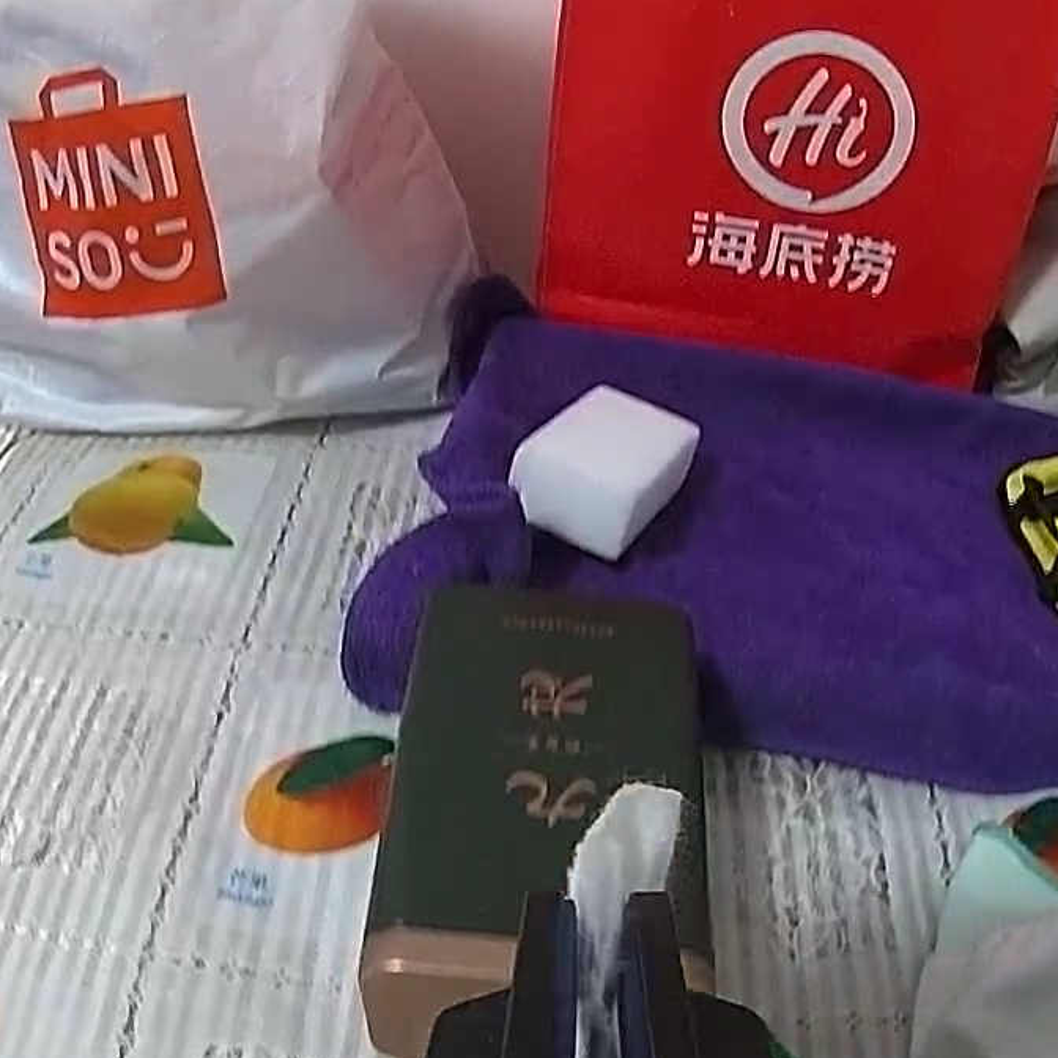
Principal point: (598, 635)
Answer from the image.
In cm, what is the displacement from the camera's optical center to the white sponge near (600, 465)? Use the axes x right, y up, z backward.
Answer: (0.4, 7.8, -35.3)
